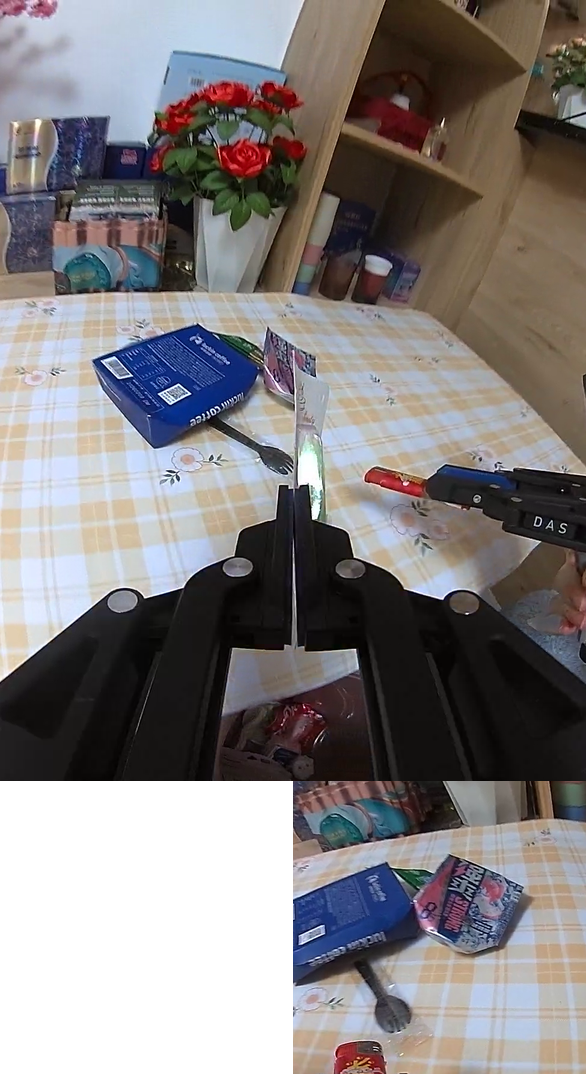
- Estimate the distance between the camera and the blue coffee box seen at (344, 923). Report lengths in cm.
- 33.2cm
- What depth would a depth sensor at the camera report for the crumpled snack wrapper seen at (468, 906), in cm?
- 33.8cm
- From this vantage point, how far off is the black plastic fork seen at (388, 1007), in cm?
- 28.5cm
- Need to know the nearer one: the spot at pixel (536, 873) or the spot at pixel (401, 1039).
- the spot at pixel (401, 1039)
